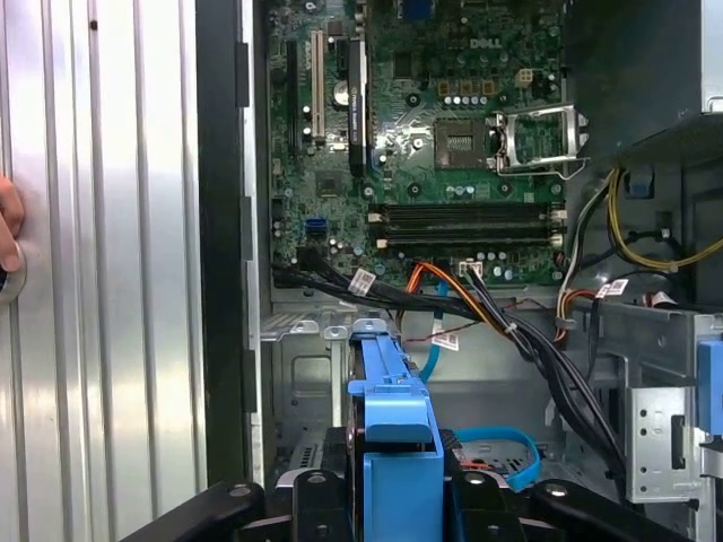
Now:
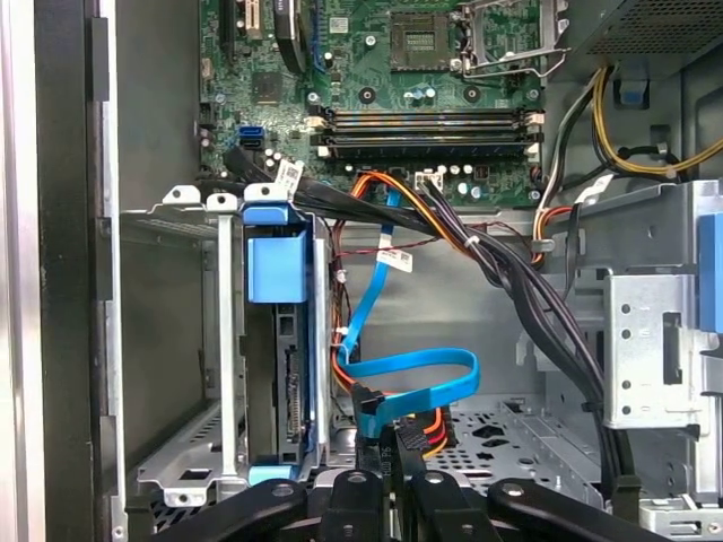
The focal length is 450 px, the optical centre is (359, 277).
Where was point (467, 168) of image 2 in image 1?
[501, 255]
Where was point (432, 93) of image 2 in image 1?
[471, 189]
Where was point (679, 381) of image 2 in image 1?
[683, 466]
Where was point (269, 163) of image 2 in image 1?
[333, 251]
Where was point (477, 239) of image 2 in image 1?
[514, 326]
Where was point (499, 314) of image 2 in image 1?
[527, 373]
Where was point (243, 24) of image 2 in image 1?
[309, 131]
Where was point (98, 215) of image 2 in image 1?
[245, 347]
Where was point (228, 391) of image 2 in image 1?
hidden
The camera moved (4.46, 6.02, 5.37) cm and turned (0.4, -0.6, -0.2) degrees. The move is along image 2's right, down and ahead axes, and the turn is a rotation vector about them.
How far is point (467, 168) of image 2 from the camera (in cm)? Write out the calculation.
Same point in image 1: (501, 255)
Lens distortion: small
With the camera's turn undone = (501, 255) rotated by (-0.4, 0.6, 0.2) degrees = (506, 259)
Disparity in y = 259 - 168 = 91 px
Pixels from centre = 259 - 277 = -18 px
Depth = (focal length · move down - pixels from centre · move ahead) / disparity = (450 · 6.02 - (-18) · 5.37) / 91 = (2709 - (-96.66)) / 91 = 2805.66 / 91 = 30.8 cm
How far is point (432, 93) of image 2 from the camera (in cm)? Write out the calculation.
Same point in image 1: (471, 189)
Lens distortion: small
With the camera's turn undone = (471, 189) rotated by (-0.4, 0.6, 0.2) degrees = (476, 192)
Disparity in y = 192 - 93 = 99 px
Pixels from centre = 192 - 277 = -85 px
Depth = (focal length · move down - pixels from centre · move ahead) / disparity = (450 · 6.02 - (-85) · 5.37) / 99 = (2709 - (-456.45)) / 99 = 3165.45 / 99 = 32.0 cm
